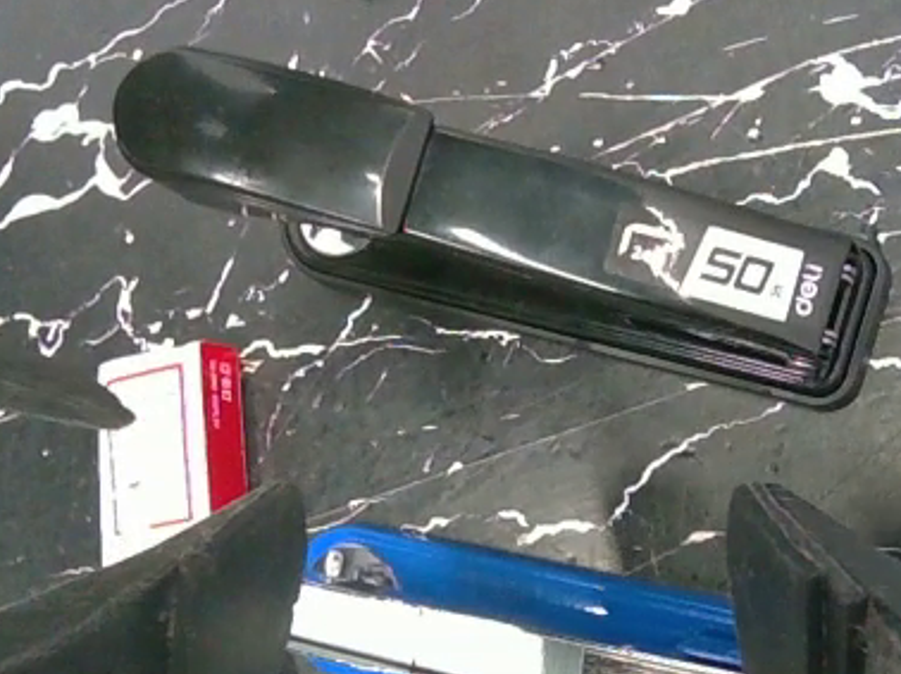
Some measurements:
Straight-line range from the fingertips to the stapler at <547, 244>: 5.0 centimeters.
